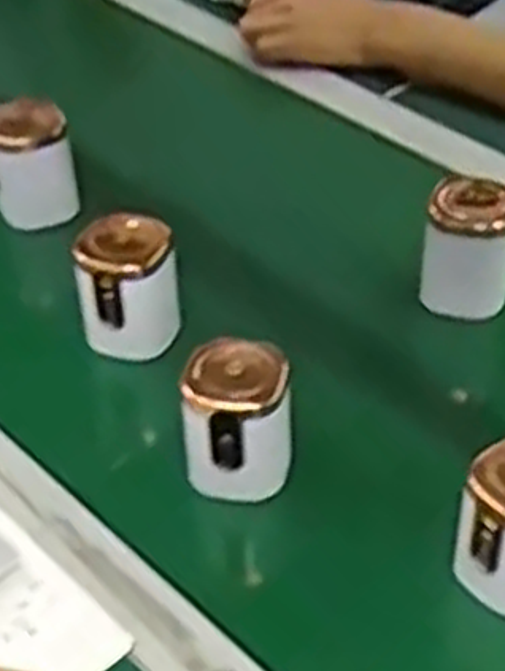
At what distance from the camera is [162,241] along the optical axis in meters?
0.714

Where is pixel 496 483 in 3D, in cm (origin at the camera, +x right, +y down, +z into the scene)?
(11.6, 7.0, 54.7)

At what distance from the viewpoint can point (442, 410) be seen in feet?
2.581

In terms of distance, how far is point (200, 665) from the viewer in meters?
0.556

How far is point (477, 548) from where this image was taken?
1.838 feet

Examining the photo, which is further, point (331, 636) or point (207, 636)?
point (331, 636)

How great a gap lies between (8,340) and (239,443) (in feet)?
1.481

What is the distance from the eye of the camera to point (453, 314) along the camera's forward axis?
2.491 feet

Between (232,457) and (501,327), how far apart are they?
0.261 metres

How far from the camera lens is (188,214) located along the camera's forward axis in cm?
86.8

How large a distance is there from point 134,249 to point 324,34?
0.373 m

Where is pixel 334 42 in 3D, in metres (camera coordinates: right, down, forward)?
(0.068, -0.241, 0.991)

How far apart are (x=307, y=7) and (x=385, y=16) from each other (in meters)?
0.070

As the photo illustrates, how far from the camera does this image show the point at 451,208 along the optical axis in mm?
735

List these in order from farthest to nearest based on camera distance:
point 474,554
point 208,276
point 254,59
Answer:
1. point 254,59
2. point 208,276
3. point 474,554

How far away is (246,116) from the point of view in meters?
0.969

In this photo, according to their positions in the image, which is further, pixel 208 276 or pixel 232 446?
pixel 208 276

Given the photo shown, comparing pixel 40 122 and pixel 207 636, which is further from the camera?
pixel 40 122

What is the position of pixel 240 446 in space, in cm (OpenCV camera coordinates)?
(-0.6, 5.8, 60.7)

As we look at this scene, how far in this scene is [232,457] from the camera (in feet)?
2.021

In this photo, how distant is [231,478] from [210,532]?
4.87 inches

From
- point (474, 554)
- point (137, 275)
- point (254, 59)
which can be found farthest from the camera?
point (254, 59)
